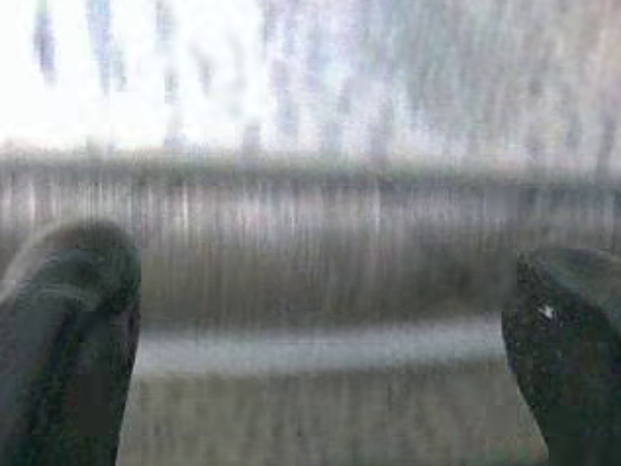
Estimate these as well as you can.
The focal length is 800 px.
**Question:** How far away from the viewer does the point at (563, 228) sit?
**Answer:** 29cm.

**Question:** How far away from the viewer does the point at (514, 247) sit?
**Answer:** 29cm.

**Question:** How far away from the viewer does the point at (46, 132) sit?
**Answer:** 24cm.

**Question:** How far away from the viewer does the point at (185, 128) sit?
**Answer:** 25cm.

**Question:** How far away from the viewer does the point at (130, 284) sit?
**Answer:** 9cm.

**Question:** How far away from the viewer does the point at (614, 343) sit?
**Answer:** 8cm.

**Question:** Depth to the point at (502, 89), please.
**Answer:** 31cm.

